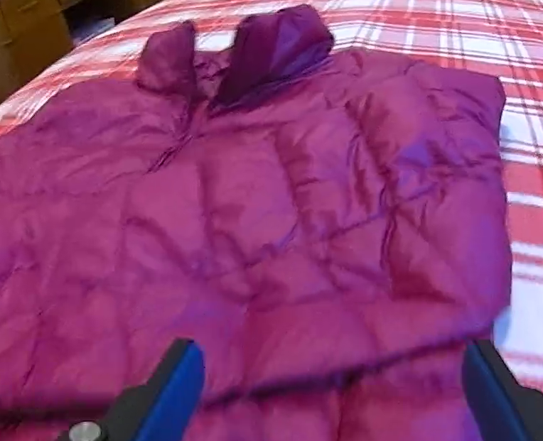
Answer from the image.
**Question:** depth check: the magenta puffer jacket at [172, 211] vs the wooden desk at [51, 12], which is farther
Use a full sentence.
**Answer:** Between the magenta puffer jacket at [172, 211] and the wooden desk at [51, 12], the more distant from the lens is the wooden desk.

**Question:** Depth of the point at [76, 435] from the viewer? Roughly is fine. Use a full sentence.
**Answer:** The range from the camera to the point at [76, 435] is 7 centimeters.

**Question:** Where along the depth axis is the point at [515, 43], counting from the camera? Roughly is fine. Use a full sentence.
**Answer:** The range from the camera to the point at [515, 43] is 38 centimeters.

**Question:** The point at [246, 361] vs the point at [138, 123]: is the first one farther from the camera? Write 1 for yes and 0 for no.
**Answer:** 0

